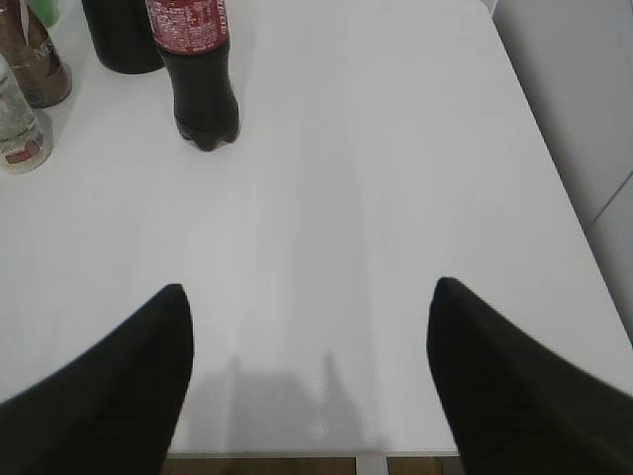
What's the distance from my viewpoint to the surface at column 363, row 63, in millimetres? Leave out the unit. 564
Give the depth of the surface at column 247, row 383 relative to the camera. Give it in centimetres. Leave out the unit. 35.7
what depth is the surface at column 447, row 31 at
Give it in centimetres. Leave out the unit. 60.1
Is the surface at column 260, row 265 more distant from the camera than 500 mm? No
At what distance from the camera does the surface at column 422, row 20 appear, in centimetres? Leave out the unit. 61.3
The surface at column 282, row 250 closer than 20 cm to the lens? No
